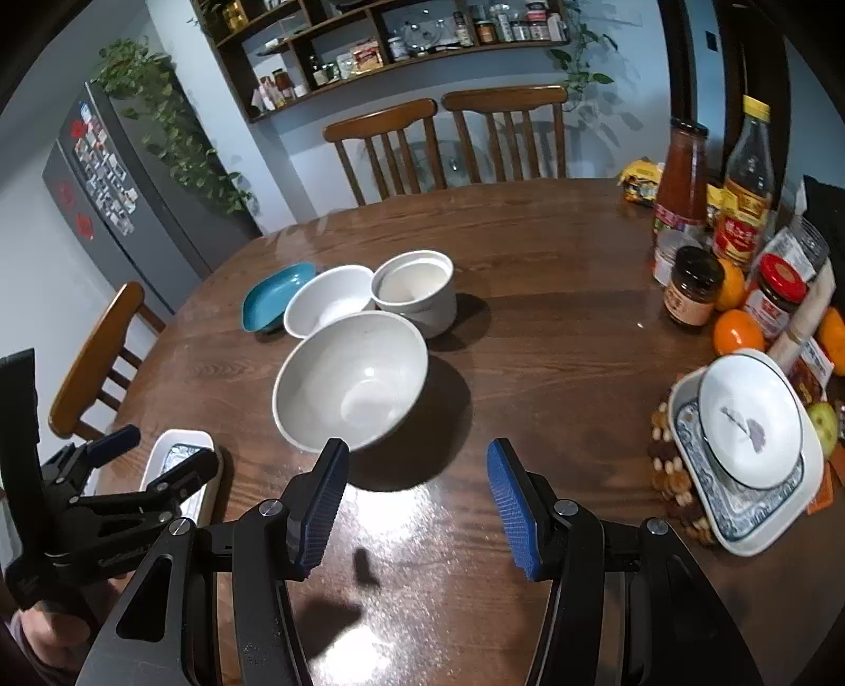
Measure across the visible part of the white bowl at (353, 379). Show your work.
Physical span ≈ 14.1 cm
Edge pixels: (281, 432), (420, 334)
Span in pixels = √((420 - 281)² + (432 - 334)²) = 170 px
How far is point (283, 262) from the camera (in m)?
0.558
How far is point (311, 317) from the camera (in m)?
0.390
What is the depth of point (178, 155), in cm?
87.5
